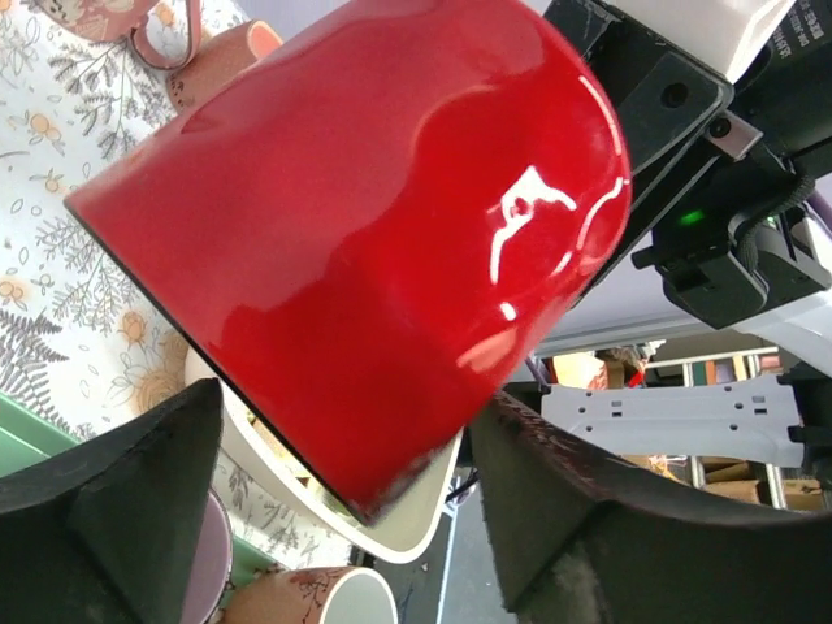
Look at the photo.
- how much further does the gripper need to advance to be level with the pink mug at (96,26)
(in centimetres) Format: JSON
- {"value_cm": 33.3}
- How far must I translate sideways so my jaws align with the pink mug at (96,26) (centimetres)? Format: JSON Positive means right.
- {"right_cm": -18.0}
